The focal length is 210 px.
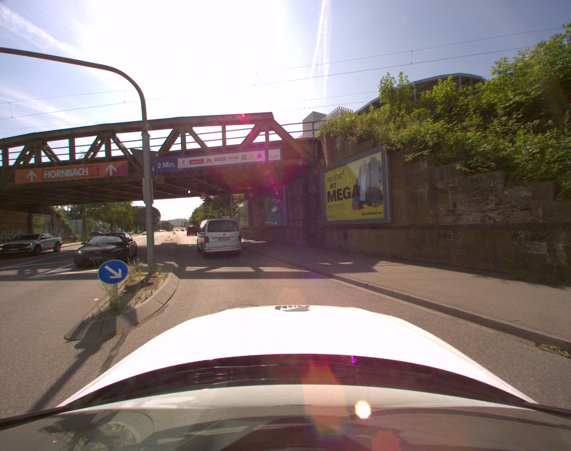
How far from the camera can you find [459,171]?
5.92m

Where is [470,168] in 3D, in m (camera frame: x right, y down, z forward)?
(5.01, -1.53, 5.91)

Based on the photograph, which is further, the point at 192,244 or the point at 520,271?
the point at 192,244

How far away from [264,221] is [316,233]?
8358 mm

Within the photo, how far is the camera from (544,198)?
15.2ft

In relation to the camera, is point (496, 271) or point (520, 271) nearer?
point (520, 271)

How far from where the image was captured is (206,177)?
17.0 m

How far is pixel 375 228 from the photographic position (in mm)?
8477

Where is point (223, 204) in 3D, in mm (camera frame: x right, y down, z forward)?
(-13650, -4033, 44332)

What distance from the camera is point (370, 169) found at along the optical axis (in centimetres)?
835

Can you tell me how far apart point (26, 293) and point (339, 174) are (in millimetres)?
10875

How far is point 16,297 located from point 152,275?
2948 millimetres

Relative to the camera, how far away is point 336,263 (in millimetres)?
7320

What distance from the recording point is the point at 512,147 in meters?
5.41

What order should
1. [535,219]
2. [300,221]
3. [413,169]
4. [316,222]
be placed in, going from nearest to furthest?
[535,219] → [413,169] → [316,222] → [300,221]

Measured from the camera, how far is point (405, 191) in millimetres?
7399

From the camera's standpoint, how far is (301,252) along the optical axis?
34.7 ft

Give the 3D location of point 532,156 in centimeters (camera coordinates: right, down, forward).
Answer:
(570, -157, 500)

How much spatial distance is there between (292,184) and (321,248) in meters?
5.11

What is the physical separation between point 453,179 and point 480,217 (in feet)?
4.03

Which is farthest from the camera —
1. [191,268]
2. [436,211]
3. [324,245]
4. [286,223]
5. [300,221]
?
[286,223]

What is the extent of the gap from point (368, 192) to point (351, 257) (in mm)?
2646

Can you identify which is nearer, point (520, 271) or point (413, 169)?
point (520, 271)
